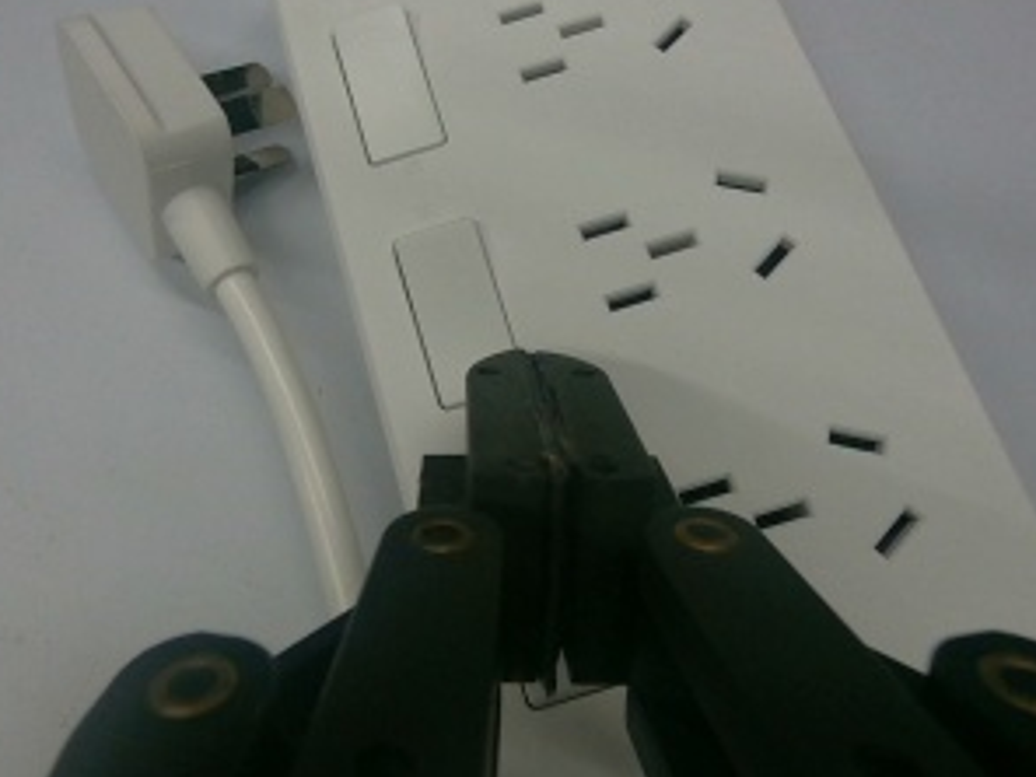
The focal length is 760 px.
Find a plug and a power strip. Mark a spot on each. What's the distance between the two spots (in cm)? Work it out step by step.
Plug: at (162, 117), depth ≈ 12.3 cm
Power strip: at (603, 201), depth ≈ 12.1 cm
Difference across the image ≈ 7.3 cm
Depth difference = 12.3 − 12.1 = 0.2 cm
Straight-line distance = √(difference across the image² + depth difference²) = √(7.3² + 0.2²) = 7.3 cm
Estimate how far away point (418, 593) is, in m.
0.06
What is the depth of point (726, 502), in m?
0.11
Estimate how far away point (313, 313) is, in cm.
14.8
